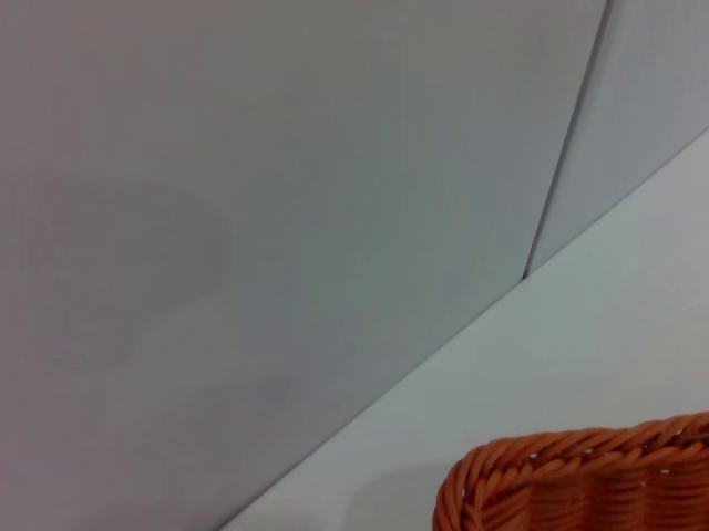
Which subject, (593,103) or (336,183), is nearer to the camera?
(336,183)

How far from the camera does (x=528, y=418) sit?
1.105 feet

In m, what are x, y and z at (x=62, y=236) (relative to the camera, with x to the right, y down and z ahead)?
(-0.067, -0.008, 0.159)

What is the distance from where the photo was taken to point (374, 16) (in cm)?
18.7

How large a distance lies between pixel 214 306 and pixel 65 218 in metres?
0.066

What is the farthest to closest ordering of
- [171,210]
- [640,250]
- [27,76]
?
[640,250] > [171,210] > [27,76]

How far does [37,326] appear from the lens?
17.0cm

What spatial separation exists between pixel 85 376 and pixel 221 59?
3.82 inches

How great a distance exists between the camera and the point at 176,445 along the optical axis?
246 millimetres

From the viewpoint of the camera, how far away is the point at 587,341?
1.208ft

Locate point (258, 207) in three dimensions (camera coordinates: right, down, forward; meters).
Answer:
(-0.026, -0.018, 0.201)

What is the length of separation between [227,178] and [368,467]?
0.609 ft

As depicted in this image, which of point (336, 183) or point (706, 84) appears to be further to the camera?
point (706, 84)

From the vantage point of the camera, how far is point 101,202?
160 mm

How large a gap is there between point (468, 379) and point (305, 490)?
10.2 cm

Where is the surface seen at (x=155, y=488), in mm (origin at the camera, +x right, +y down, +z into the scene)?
(-71, 82, 252)

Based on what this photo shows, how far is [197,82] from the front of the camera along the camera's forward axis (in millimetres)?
159

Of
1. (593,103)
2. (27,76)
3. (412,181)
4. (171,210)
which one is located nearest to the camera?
(27,76)

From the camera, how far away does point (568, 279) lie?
1.302 feet

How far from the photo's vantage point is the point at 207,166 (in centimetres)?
17.7

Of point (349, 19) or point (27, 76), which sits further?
point (349, 19)

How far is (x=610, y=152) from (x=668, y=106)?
0.058 m
